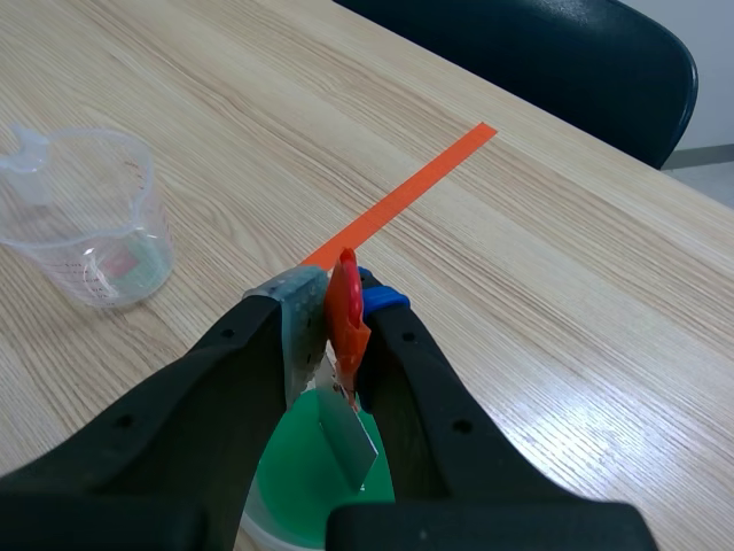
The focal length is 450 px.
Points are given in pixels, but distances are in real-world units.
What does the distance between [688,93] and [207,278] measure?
437 millimetres

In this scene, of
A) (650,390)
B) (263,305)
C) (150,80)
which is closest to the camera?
(263,305)

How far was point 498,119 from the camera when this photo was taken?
1.437ft

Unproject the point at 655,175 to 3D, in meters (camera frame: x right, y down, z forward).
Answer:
(0.257, -0.089, 0.405)

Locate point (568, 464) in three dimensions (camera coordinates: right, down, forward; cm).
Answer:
(11.5, 11.4, 26.4)

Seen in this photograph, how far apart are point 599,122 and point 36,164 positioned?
0.47 metres

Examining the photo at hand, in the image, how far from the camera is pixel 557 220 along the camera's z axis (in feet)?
1.21

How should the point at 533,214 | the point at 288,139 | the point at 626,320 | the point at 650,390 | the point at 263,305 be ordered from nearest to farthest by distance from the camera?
1. the point at 263,305
2. the point at 650,390
3. the point at 626,320
4. the point at 533,214
5. the point at 288,139

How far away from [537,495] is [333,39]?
21.24 inches

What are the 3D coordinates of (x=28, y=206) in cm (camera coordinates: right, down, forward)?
(-21.9, -4.2, 28.0)

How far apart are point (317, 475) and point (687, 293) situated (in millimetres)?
300

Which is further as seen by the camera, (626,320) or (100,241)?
(626,320)

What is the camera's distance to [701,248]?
1.185ft

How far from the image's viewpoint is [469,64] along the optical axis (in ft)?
1.66

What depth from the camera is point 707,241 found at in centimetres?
36.5

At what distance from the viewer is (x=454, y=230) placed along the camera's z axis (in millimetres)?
359

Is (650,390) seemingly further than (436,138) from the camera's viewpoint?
No

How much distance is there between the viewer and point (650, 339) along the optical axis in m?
0.31

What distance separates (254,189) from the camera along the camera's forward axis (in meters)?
0.37

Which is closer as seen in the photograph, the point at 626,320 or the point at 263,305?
the point at 263,305

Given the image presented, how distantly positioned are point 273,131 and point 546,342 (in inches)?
11.67

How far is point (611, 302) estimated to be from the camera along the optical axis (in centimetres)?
32.8

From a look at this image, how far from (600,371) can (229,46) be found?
480 millimetres
